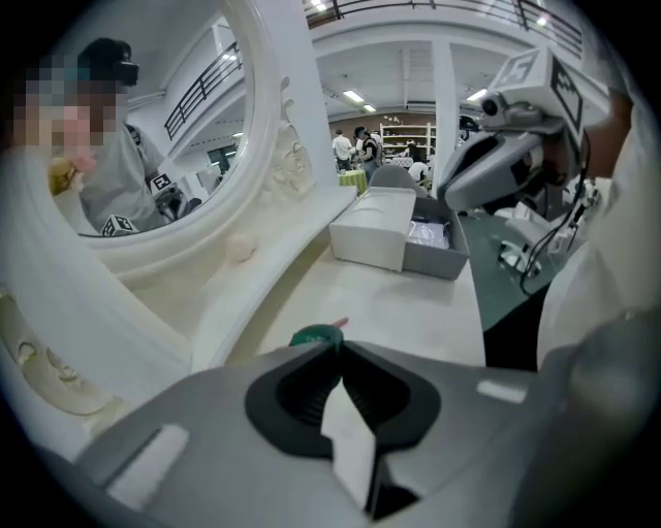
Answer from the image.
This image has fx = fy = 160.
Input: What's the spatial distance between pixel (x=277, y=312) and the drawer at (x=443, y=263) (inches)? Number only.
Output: 11.5
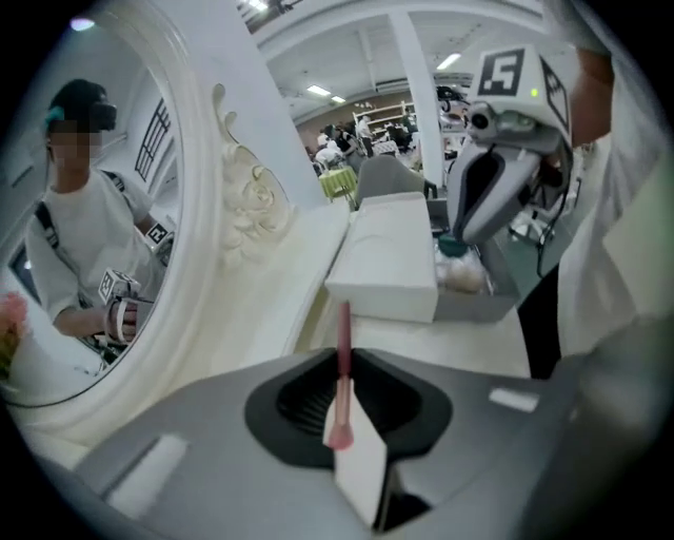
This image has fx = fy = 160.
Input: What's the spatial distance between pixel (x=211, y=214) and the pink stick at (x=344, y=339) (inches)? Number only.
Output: 8.8
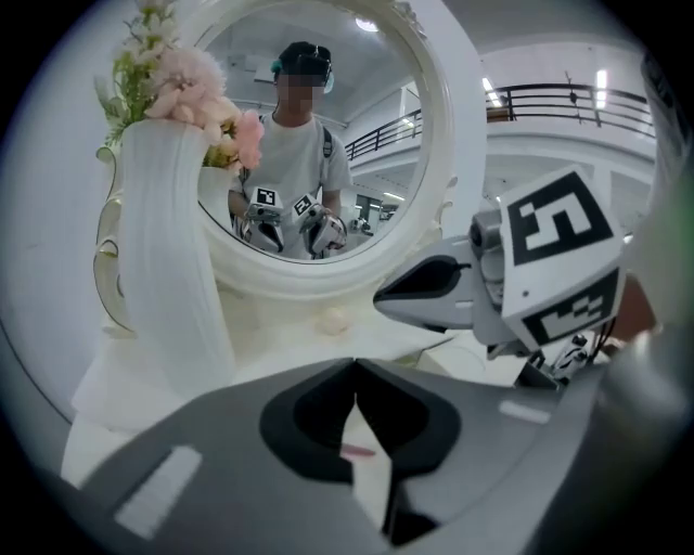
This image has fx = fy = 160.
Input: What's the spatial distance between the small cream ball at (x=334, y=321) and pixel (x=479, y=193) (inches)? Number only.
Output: 28.4
